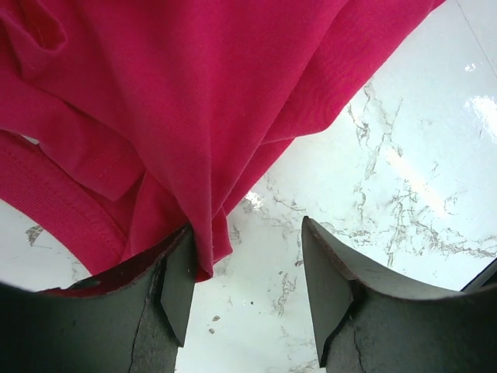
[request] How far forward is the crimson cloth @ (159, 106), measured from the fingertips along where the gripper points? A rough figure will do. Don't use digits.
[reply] Sixteen millimetres.
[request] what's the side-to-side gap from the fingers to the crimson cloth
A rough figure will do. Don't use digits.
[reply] Left: thirty-four millimetres.
